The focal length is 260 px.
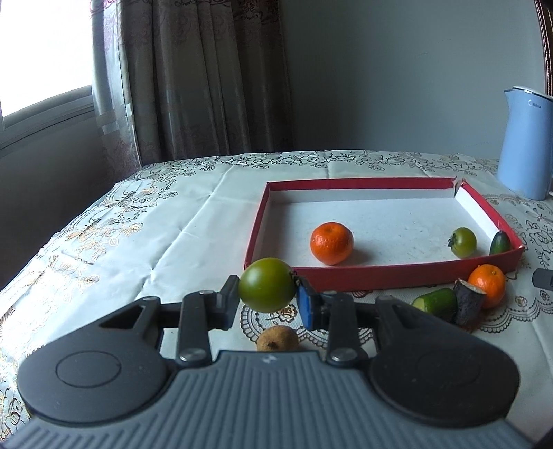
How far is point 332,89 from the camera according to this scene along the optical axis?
107.5 cm

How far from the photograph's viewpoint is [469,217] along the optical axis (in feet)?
0.97

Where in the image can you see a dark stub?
[468,306]

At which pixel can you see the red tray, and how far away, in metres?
(380, 276), 0.205 metres

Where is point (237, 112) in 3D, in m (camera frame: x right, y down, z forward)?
(-0.122, -0.405, 0.918)

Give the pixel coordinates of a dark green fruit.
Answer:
(500, 242)

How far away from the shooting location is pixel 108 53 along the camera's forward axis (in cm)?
52.8

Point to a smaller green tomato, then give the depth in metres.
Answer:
(463, 242), 0.221 metres

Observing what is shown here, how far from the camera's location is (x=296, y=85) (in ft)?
3.82

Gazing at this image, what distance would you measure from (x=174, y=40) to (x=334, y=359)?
2.809 ft

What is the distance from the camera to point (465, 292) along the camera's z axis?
0.15 m

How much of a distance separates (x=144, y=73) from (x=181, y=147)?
26.3 cm

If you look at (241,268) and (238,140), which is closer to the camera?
(241,268)

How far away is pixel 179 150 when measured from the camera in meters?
0.73

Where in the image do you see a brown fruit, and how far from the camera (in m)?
(277,339), 0.165 m

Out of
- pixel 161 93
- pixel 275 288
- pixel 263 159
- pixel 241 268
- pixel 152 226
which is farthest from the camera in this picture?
pixel 161 93

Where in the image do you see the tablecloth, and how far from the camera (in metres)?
[156, 235], 0.336 metres

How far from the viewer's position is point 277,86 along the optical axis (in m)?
1.17

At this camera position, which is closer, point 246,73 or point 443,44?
point 443,44

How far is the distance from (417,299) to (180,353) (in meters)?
0.18

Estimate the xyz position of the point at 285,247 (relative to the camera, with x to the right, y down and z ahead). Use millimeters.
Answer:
(18, 32, 290)

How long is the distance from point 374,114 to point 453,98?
0.38 m

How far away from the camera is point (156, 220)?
14.76 inches
